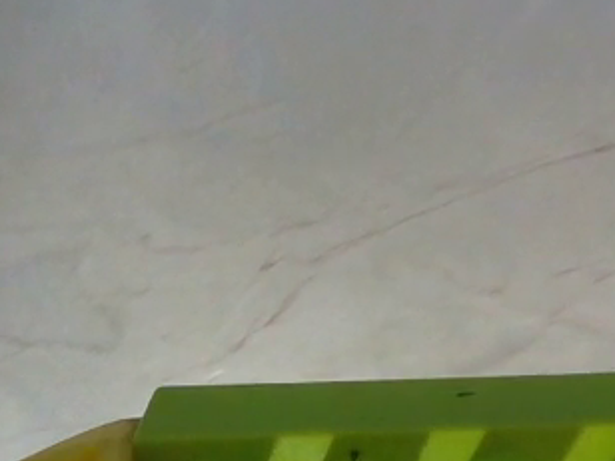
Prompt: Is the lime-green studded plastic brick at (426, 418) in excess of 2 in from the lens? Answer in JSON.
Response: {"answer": true}

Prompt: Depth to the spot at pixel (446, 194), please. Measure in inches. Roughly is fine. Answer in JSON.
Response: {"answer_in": 6}

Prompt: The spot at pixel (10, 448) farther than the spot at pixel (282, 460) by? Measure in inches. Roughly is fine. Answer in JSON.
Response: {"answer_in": 4}

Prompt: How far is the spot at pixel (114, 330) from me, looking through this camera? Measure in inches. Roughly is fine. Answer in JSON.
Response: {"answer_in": 7}

